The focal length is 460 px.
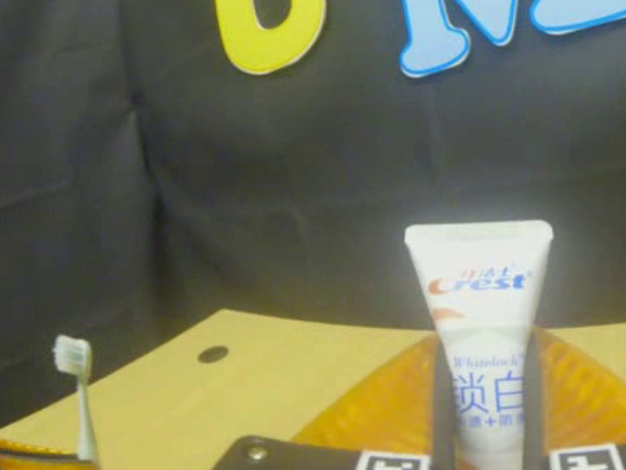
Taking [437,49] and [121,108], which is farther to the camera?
[121,108]

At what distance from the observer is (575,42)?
37.8 centimetres

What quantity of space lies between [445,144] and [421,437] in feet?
1.661

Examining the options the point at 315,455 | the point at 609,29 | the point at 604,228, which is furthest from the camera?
the point at 604,228

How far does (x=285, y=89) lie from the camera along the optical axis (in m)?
0.702

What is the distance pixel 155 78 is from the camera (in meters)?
0.969

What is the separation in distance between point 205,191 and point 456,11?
0.652m

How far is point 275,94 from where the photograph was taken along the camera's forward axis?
28.32 inches

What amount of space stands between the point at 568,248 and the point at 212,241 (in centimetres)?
72.8

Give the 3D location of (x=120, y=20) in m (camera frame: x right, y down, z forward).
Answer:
(-0.594, -0.590, 1.030)

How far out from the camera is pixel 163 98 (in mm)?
962

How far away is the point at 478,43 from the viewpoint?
0.460 metres

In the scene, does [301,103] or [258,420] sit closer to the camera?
[258,420]

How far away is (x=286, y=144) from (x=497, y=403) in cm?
66.2

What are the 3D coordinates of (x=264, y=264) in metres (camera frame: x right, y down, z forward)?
(-0.098, 0.066, 0.878)

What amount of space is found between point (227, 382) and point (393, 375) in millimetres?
514

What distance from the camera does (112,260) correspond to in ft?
3.384

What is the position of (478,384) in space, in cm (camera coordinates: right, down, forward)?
(4.5, 5.3, 12.4)

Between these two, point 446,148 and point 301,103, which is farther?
point 301,103

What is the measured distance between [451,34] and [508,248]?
0.462m

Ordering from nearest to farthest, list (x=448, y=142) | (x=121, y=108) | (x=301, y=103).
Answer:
(x=448, y=142) → (x=301, y=103) → (x=121, y=108)

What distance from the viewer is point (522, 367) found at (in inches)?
4.70

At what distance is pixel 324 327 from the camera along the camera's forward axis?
2.144ft
